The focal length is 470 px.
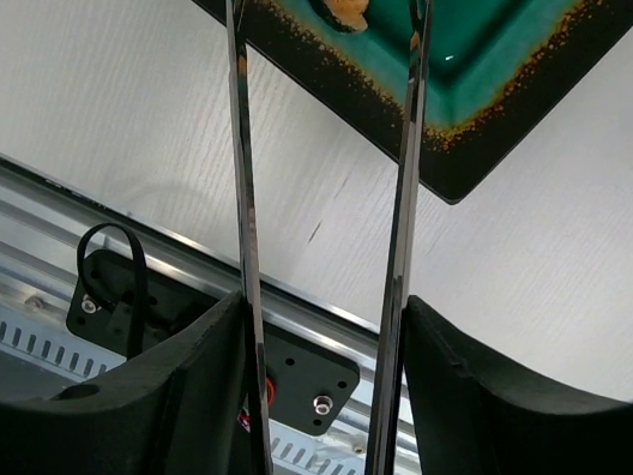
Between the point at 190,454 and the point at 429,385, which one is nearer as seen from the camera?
the point at 190,454

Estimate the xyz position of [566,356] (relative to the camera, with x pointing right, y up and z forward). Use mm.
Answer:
(170, -81, 309)

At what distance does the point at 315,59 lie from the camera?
0.770 ft

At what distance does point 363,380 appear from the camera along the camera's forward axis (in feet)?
1.079

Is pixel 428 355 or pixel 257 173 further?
pixel 257 173

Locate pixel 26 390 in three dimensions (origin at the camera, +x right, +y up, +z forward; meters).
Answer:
(-0.219, -0.116, 0.355)

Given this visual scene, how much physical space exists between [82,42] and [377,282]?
0.716 feet

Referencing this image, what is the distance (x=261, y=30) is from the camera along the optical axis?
0.755ft

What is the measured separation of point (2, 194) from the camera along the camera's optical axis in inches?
11.65

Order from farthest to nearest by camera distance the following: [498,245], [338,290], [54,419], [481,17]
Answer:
[338,290], [498,245], [481,17], [54,419]

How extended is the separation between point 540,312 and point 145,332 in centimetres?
26.5

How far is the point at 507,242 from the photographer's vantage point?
28.2 cm

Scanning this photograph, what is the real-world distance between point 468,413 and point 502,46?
0.209 metres

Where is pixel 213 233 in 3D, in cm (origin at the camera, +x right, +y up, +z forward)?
(-6.4, 0.3, 29.7)

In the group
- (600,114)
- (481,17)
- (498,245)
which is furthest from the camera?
(498,245)

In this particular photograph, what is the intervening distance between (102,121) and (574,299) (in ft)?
1.016

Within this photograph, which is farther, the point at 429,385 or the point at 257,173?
the point at 257,173

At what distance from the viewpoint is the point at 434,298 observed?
30.0 centimetres

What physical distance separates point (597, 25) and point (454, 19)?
6.7 centimetres

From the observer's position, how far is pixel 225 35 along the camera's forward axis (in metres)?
0.251

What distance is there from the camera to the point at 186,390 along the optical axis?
0.268ft

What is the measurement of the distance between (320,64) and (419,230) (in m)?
0.113

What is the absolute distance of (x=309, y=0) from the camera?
22.9 cm
